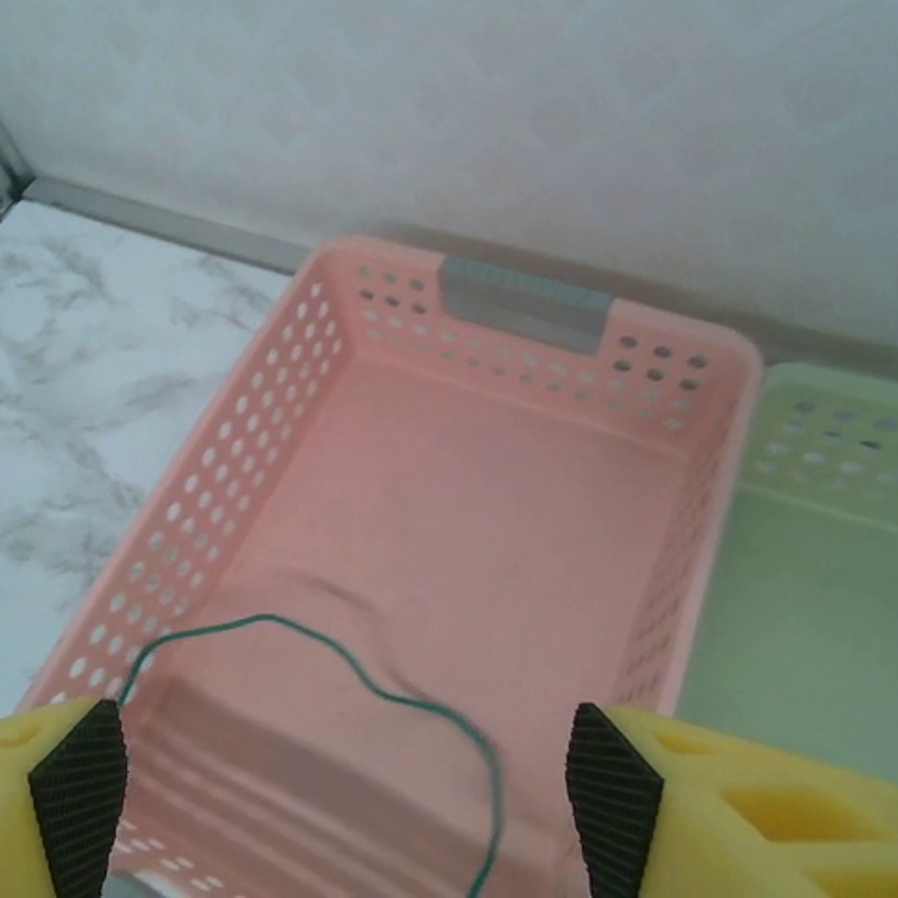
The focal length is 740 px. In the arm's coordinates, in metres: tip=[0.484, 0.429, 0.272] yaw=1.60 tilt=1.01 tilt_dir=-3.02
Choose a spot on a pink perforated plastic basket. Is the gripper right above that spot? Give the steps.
Pink perforated plastic basket: pixel (227, 491)
Spot straight below the gripper: (432, 855)
Offset right in the image ≈ -0.088 m
Offset up in the image ≈ 0.153 m
Image right, in the arm's axes = (cos(yaw), sin(yaw)) = (cos(1.60), sin(1.60)) = (-0.029, 1.000)
Image up, in the arm's axes = (-sin(yaw), cos(yaw)) = (-1.000, -0.029)
Move = offset right × image right + offset up × image up = -0.088 × (-0.029, 1.000) + 0.153 × (-1.000, -0.029) = (-0.150, -0.092) m
New position = tip + move = (0.484, 0.429) + (-0.150, -0.092) = (0.334, 0.337) m
Distance to move = √((-0.150)² + (-0.092)²) = 0.176 m
Lined up (within 0.02 m)? 0.176 ≥ 0.02, so no
